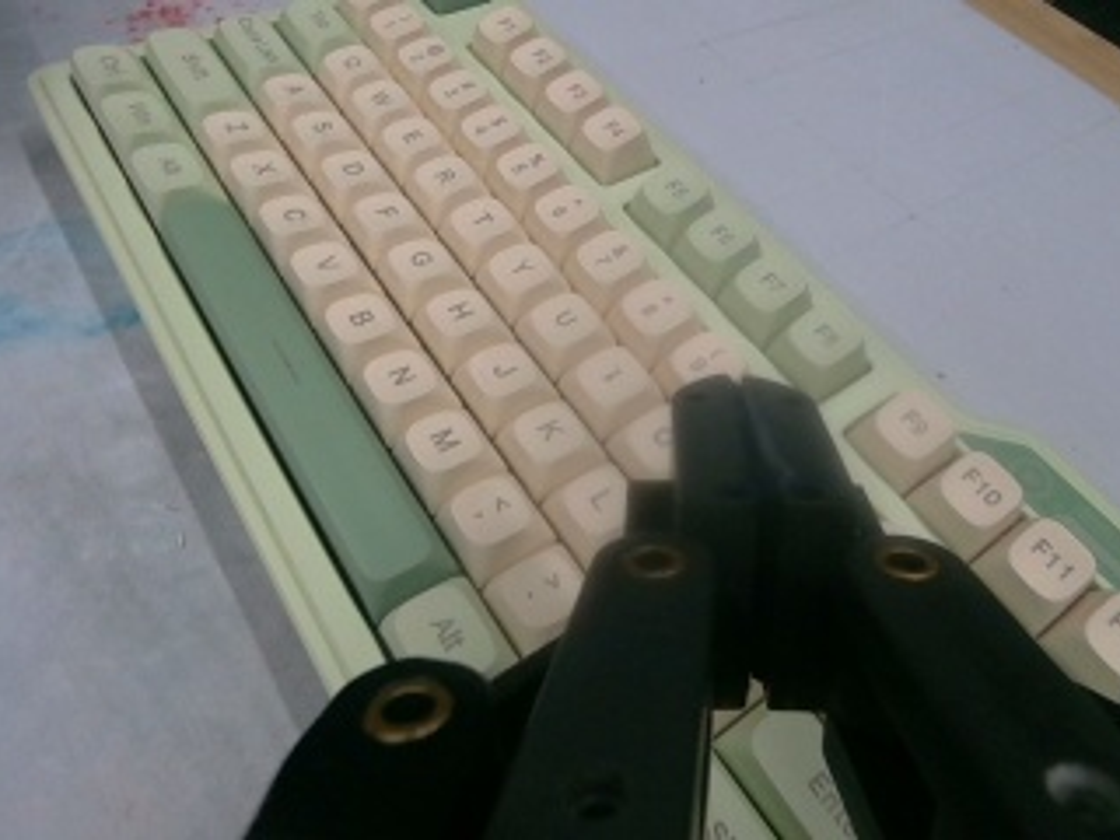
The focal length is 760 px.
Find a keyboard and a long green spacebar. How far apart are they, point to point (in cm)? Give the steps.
Keyboard: at (442, 260), depth ≈ 18.0 cm
Long green spacebar: at (393, 558), depth ≈ 13.9 cm
Difference across the image ≈ 6.3 cm
Depth difference = 18.0 - 13.9 = 4.1 cm
Total distance = √(difference across the image² + depth difference²) = √(6.3² + 4.1²) = 7.5 cm
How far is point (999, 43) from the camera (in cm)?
35.5
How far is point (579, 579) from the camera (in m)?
0.142
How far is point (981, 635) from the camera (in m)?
0.063
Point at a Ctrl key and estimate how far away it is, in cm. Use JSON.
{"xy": [442, 624], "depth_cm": 13.3}
